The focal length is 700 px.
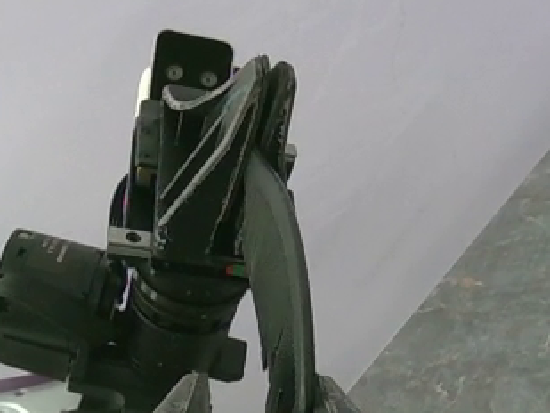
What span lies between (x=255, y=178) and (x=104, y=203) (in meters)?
0.53

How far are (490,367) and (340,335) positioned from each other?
0.24m

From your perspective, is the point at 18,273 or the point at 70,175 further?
the point at 70,175

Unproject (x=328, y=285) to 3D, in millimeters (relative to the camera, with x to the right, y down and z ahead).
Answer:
(59, 88, 768)

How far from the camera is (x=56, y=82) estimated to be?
27.44 inches

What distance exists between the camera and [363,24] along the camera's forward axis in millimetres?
745

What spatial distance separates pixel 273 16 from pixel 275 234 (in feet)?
1.89

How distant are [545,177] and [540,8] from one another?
19.8 centimetres

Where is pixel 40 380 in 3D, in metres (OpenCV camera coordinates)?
(-0.133, 0.098, 0.384)

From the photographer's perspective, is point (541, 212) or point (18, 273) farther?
point (541, 212)

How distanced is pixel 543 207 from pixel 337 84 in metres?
0.24

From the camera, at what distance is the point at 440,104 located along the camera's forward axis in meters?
0.77

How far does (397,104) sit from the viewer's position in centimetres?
76.0

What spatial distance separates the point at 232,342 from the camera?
0.37 m

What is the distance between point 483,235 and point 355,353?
191 mm

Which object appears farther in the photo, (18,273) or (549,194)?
(549,194)

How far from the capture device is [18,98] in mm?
692

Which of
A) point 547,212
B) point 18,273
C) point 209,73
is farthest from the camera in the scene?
point 547,212

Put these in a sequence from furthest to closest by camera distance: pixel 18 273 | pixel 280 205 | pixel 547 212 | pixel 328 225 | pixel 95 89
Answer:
pixel 328 225 > pixel 95 89 > pixel 547 212 > pixel 18 273 > pixel 280 205

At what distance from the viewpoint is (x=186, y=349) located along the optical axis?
1.115ft

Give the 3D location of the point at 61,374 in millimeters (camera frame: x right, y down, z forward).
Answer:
(-113, 89, 359)

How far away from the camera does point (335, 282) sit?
2.520ft

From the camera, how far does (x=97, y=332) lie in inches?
13.69
